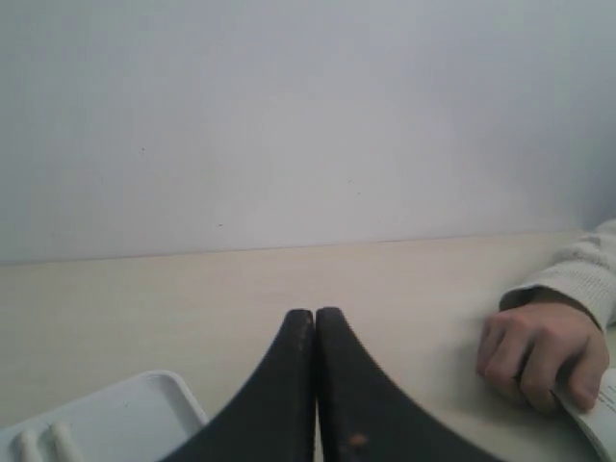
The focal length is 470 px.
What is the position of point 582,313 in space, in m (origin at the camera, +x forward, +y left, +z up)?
(0.411, -0.237, -0.086)

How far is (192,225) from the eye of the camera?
2.280 feet

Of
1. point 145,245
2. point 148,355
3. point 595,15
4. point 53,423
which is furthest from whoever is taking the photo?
point 145,245

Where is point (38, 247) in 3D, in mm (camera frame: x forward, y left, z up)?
(699, 392, -51)

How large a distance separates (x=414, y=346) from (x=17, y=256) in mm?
582

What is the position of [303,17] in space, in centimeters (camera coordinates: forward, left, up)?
(58.7, 0.4, 24.0)

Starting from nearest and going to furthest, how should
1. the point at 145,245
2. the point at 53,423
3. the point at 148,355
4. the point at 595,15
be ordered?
the point at 53,423, the point at 148,355, the point at 595,15, the point at 145,245

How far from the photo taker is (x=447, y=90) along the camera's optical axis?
0.631m

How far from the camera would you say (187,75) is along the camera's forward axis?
0.608 meters

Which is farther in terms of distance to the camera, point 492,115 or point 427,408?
point 492,115

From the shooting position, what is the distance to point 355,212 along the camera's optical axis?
0.698 metres

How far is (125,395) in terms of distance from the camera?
433mm

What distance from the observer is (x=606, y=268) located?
1.513 ft

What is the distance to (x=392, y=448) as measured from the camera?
62 mm

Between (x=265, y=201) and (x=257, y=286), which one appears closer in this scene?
(x=257, y=286)

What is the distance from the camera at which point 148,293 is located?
0.614m

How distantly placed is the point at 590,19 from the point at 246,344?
22.74 inches

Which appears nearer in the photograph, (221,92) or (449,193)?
(221,92)

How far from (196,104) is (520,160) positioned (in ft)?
1.491

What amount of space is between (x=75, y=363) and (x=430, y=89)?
529 millimetres

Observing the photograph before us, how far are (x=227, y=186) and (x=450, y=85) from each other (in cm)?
33.2

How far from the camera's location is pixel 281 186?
2.216ft

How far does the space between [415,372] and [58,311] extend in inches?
16.82
